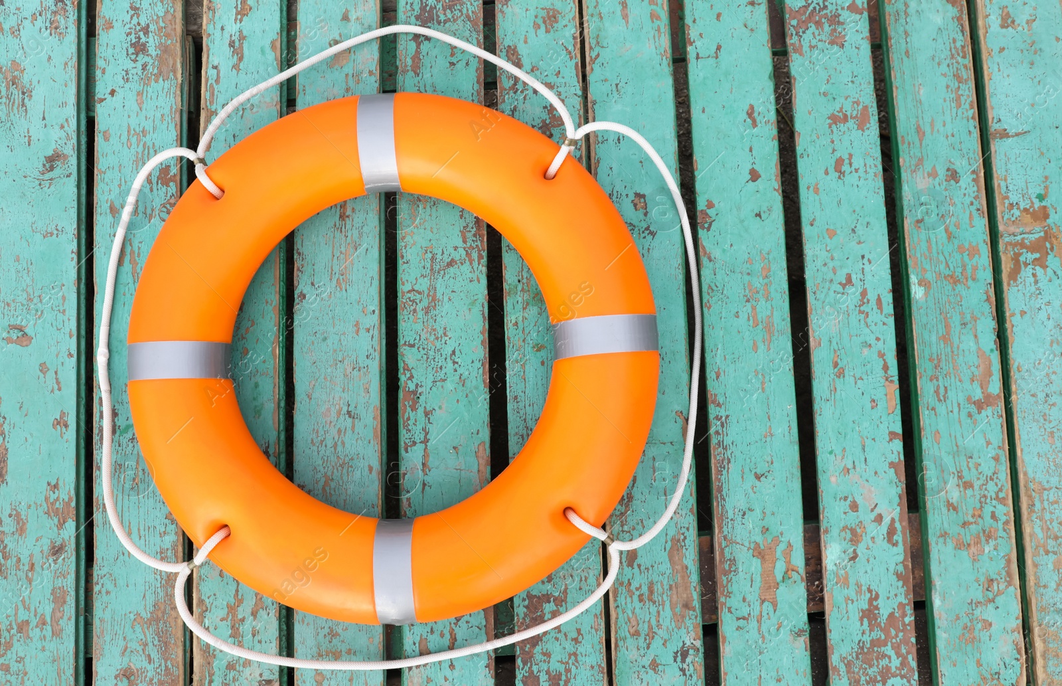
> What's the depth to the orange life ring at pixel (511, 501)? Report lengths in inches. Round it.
Depth: 42 in.
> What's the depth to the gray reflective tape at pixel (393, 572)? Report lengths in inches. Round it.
Depth: 41 in.
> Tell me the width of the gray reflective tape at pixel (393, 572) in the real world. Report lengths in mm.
52 mm
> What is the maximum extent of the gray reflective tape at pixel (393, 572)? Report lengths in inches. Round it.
I'd guess 5 in.
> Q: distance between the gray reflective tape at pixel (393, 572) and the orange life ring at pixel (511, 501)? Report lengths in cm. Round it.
18 cm
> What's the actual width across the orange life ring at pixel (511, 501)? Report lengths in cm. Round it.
72 cm, roughly.
